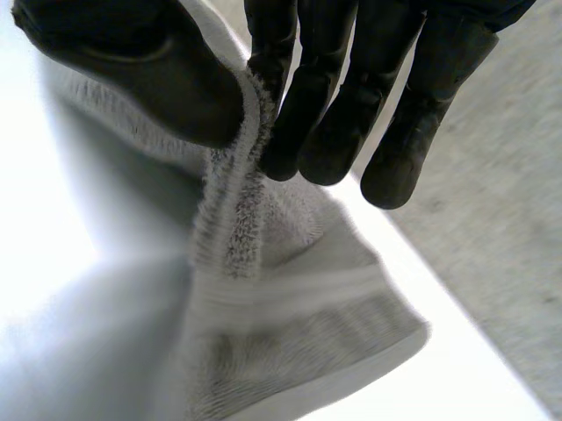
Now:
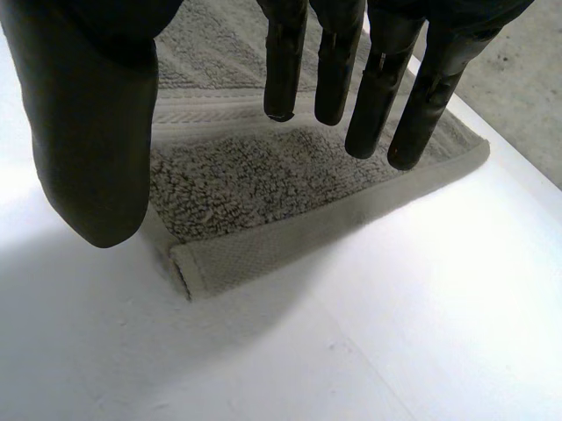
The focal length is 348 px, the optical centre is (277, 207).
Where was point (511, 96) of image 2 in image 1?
[441, 237]
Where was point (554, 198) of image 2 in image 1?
[475, 344]
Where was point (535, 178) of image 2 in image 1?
[458, 320]
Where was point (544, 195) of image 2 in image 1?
[465, 340]
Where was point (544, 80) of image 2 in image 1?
[469, 228]
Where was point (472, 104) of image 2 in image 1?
[408, 237]
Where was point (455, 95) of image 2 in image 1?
[393, 225]
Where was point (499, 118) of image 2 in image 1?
[430, 255]
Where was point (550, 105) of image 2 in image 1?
[473, 252]
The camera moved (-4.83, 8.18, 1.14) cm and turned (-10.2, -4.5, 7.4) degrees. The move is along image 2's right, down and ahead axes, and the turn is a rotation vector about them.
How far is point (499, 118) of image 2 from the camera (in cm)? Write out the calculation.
In image 1: (430, 255)
Lens distortion: small
Corrected for the turn = (430, 255) rotated by (10.2, 4.5, -7.4) degrees = (464, 171)
Shift in y = 171 - 118 = 53 px
Pixels from centre = 171 - 207 = -36 px
Depth = (focal length * move down - pixels from centre * move ahead) / shift = (348 * 8.18 - (-36) * 1.14) / 53 = (2846.64 - (-41.04)) / 53 = 2887.68 / 53 = 54.5 cm
